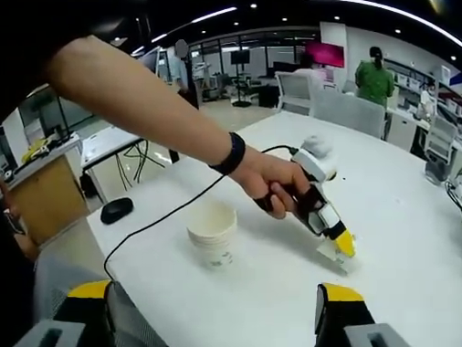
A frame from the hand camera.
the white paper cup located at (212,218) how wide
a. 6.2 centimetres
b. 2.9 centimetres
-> a. 6.2 centimetres
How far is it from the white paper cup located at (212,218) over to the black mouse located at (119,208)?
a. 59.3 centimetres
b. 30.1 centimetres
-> b. 30.1 centimetres
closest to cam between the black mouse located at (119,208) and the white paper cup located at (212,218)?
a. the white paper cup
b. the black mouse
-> a. the white paper cup
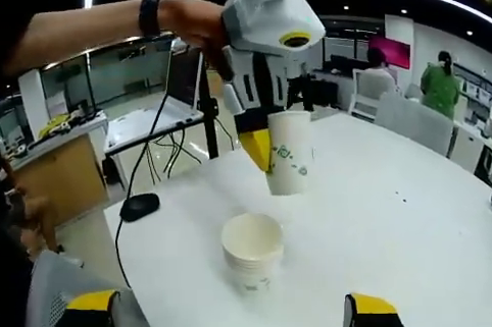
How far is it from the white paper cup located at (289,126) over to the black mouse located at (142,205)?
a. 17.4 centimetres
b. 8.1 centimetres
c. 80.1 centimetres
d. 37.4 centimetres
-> d. 37.4 centimetres
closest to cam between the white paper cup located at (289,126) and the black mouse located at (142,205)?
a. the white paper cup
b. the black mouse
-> a. the white paper cup
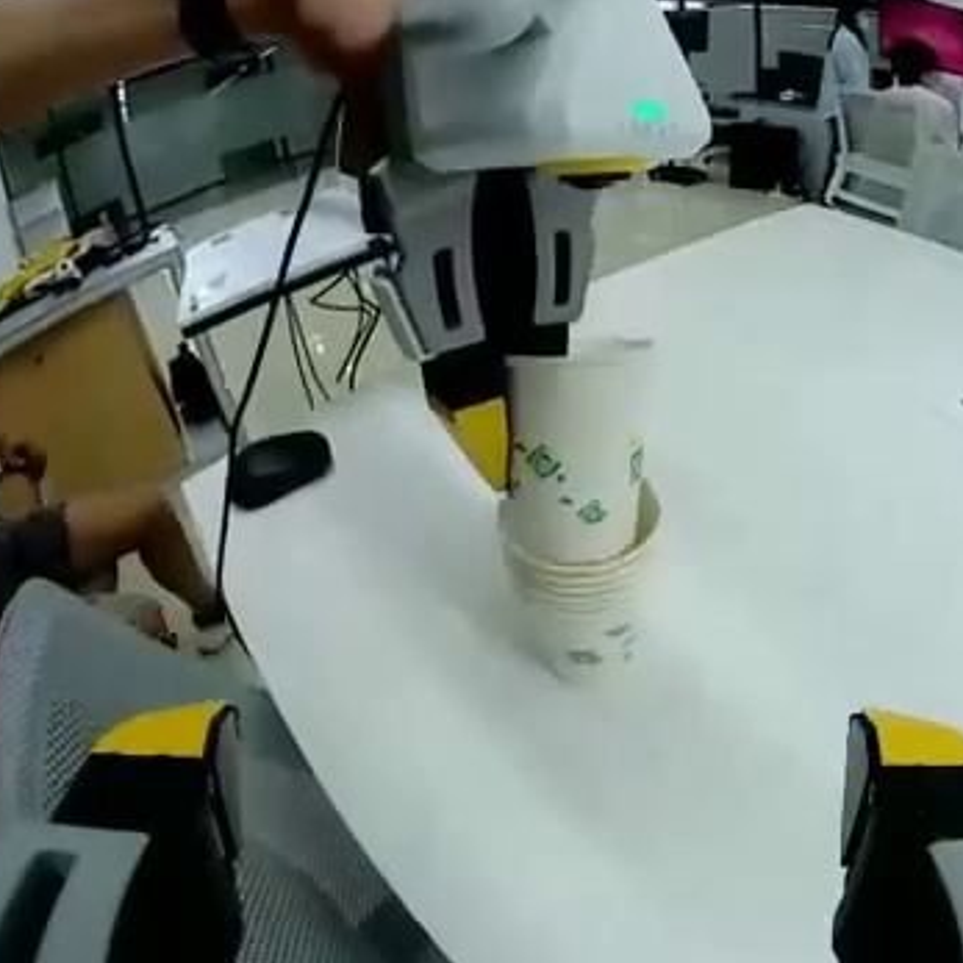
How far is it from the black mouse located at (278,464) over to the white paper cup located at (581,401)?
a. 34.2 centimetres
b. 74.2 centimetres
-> a. 34.2 centimetres
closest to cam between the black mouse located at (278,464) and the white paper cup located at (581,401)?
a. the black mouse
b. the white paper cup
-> b. the white paper cup
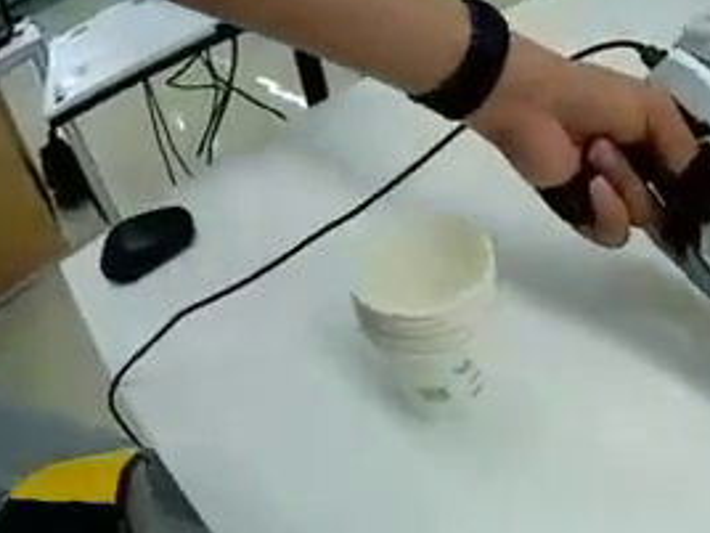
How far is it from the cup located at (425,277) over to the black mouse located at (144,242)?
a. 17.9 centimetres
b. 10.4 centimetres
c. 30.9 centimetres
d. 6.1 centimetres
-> c. 30.9 centimetres
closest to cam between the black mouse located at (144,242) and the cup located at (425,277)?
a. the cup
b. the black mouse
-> a. the cup
